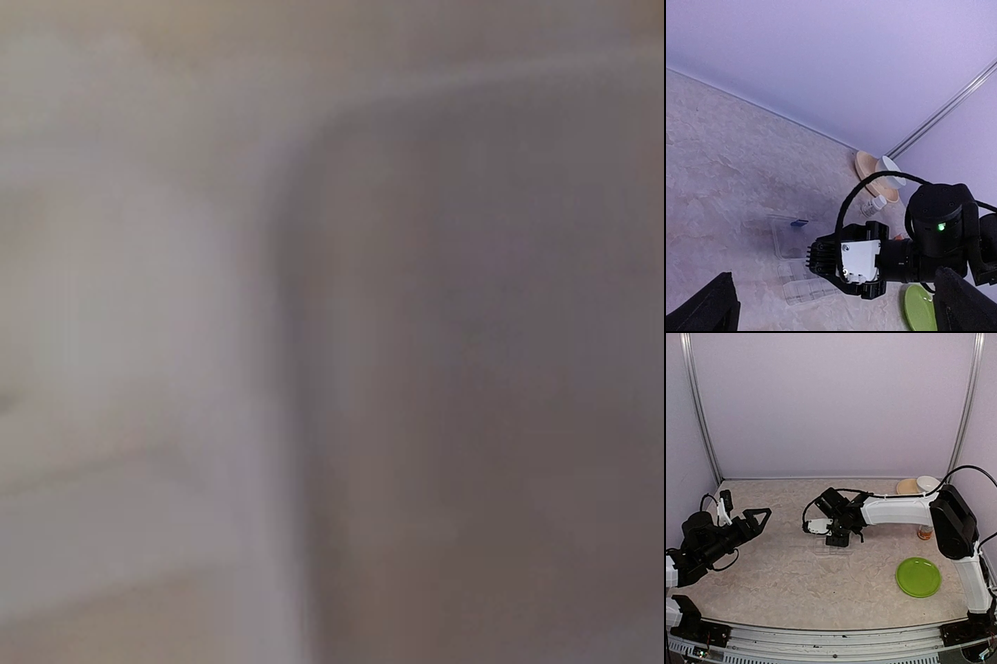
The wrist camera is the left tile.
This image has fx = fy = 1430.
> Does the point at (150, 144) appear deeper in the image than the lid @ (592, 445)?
No
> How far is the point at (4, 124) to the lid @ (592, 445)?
Around 0.059 m
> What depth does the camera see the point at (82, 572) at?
Around 0.107 m
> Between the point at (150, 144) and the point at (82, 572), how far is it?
Around 0.032 m
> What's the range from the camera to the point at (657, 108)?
Around 0.121 m
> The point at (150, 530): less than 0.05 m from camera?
No
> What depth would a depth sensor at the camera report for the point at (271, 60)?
Around 0.105 m
